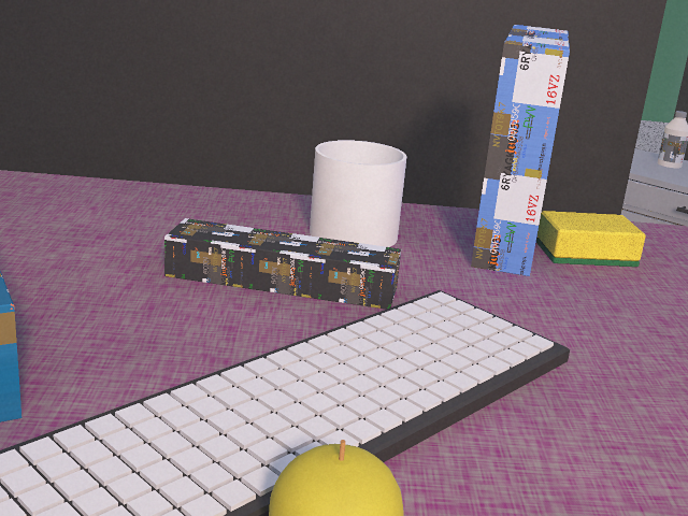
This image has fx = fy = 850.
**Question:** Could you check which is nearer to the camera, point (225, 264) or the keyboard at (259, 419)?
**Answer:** The keyboard at (259, 419)

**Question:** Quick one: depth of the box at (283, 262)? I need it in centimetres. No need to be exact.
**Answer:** 70 cm

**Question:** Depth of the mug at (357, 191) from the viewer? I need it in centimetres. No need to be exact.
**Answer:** 80 cm

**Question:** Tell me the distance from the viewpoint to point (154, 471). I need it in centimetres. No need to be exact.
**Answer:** 45 cm

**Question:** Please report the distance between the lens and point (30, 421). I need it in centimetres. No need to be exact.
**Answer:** 52 cm

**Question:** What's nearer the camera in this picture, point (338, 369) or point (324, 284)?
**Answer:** Point (338, 369)

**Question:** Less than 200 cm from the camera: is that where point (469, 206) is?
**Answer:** Yes

